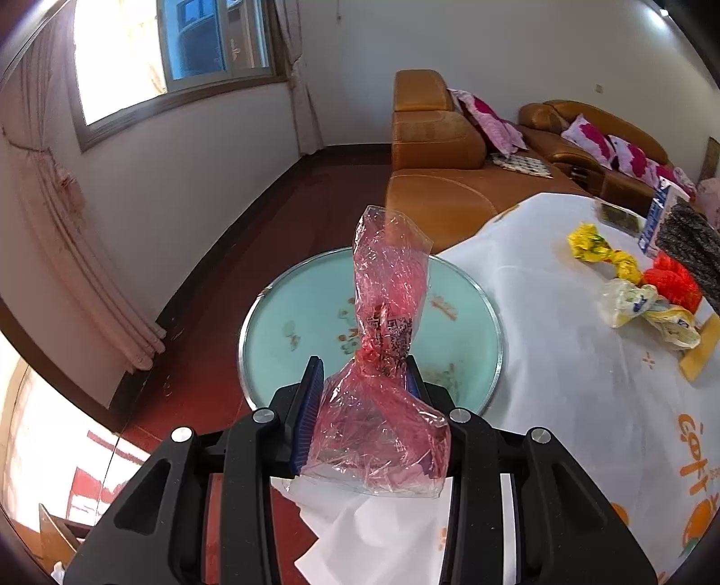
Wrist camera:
Camera distance of the spot at (463, 192)? (Unit: inches) Digits only.
=> 33.7
Along the viewing direction, how far away is the spot at (186, 195)? (Unit: inches) Digits only.
=> 40.9
Camera-to-spot at (286, 131) range? (Unit: inches) Digits only.
=> 75.0
I'm trying to figure out if the spot at (505, 243) or the spot at (582, 205) is closer to the camera. Which?
=> spot at (505, 243)
